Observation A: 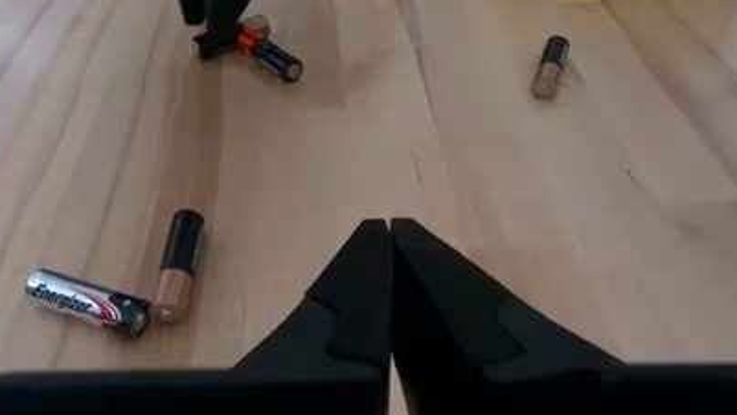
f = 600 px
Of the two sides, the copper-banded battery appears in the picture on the left.
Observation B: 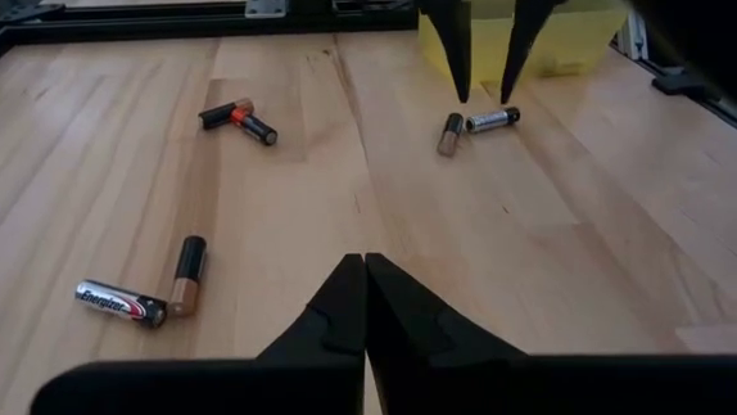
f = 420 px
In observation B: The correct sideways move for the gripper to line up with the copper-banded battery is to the left.
